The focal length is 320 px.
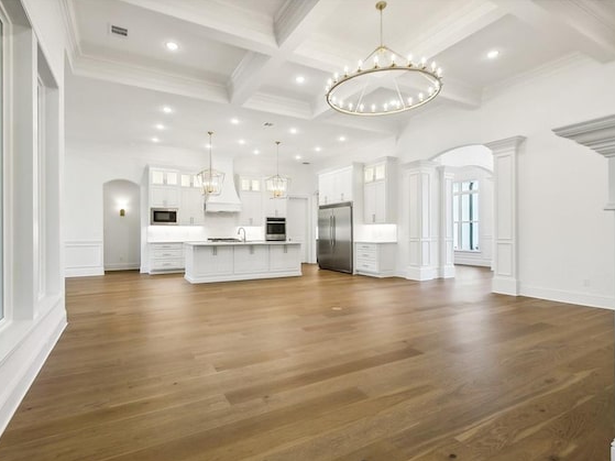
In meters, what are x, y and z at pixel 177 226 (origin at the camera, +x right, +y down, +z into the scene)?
(-3.68, -0.12, 9.10)

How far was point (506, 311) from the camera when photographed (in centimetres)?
429

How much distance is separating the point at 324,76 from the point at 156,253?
6100mm

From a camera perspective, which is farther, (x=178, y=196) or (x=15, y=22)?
(x=178, y=196)

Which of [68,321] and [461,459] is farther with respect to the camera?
[68,321]

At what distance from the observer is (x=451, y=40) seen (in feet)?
13.3

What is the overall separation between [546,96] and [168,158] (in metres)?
8.62

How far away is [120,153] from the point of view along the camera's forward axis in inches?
338

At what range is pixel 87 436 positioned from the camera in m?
1.63

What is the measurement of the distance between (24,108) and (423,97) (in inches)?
200

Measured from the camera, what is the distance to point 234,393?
209cm

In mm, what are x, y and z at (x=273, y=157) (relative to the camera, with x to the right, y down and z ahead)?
(-1090, -2307, 10261)

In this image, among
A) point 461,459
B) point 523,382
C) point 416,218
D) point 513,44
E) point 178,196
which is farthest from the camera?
point 178,196

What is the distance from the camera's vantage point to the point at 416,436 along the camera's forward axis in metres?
1.64

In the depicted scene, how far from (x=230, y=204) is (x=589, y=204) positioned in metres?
7.97

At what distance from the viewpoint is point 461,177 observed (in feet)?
36.5

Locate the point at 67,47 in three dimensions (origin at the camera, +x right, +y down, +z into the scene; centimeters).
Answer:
(-298, -226, 399)

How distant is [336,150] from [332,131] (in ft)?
6.22

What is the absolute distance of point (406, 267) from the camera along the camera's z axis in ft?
25.1

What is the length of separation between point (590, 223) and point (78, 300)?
305 inches

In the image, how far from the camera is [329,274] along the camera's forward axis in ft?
27.5

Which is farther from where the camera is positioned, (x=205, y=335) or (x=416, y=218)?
(x=416, y=218)

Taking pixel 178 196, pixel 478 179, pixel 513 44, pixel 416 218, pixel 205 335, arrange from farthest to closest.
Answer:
pixel 478 179 → pixel 178 196 → pixel 416 218 → pixel 513 44 → pixel 205 335
